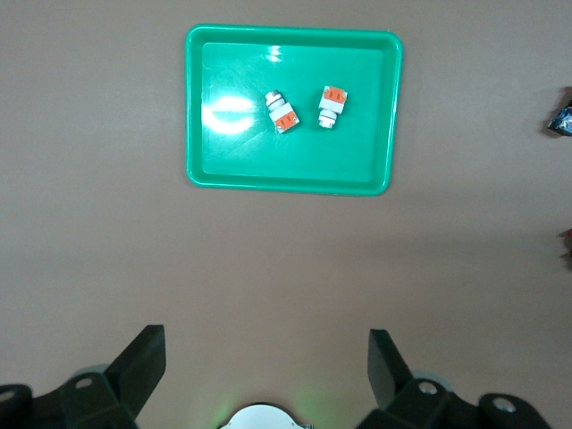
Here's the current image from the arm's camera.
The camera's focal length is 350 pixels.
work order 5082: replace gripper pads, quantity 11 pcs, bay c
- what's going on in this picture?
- a robot gripper's black fingers are over a plain greyish surface, with a shiny tray ahead holding a couple of small white and orange pieces.
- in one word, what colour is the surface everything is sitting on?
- grey
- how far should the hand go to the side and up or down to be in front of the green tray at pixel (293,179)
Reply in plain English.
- Along its own axes, the gripper should go toward the green tray at pixel (293,179) by 18 millimeters right and 91 millimeters up.
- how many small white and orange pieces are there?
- two of them
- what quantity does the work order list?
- 11 pcs
